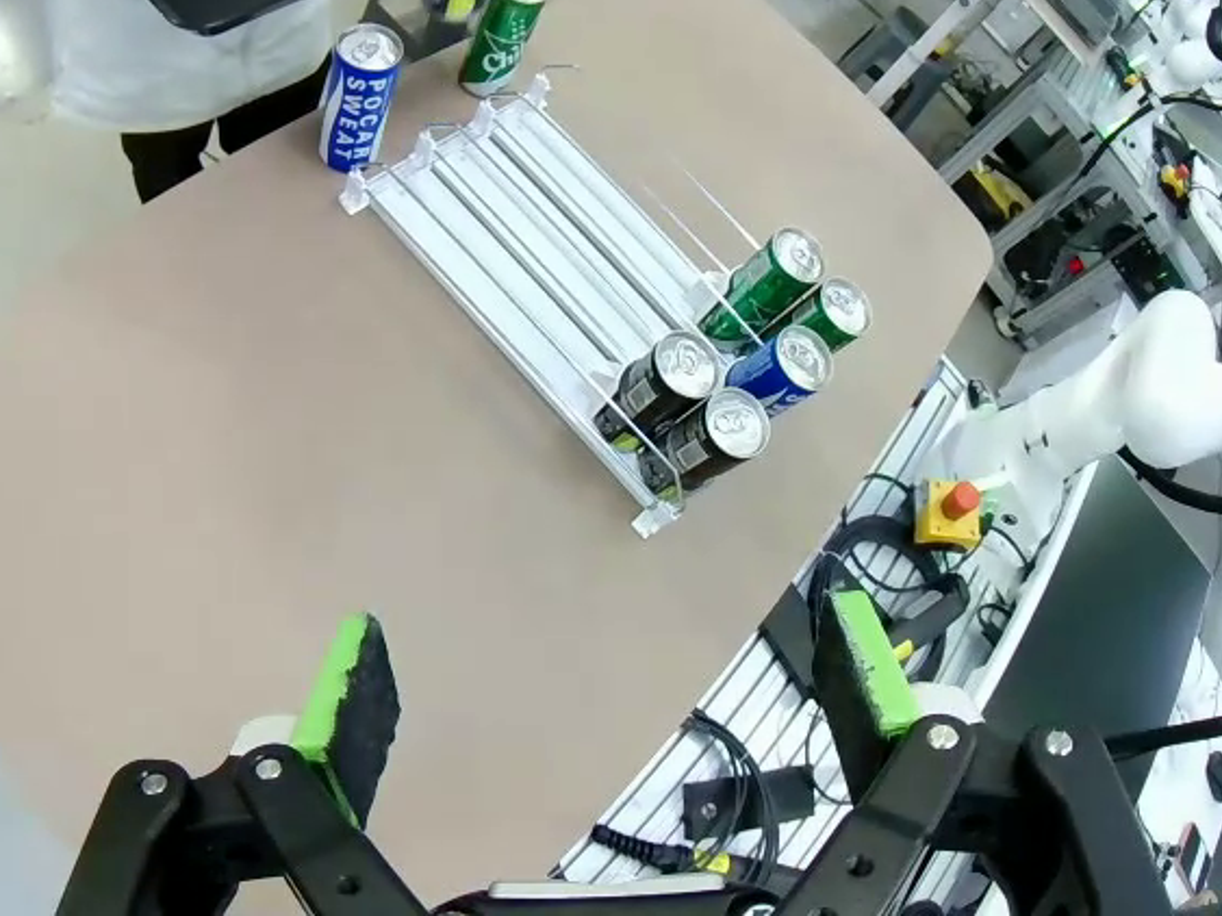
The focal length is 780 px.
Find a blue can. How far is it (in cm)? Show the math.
Location: (793, 363)
Opposite edges: (762, 343), (803, 400)
Size in pixels = √((803 - 762)² + (400 - 343)²) = 70 px
Physical size ≈ 5.2 cm
Distance = focal length · physical size / size in pixels = 780 · 5.2 / 70 = 57.9 cm
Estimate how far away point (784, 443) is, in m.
0.710
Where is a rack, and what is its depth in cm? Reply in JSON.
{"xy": [498, 200], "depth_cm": 68.5}
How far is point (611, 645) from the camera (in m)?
0.588
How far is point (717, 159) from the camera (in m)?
0.806
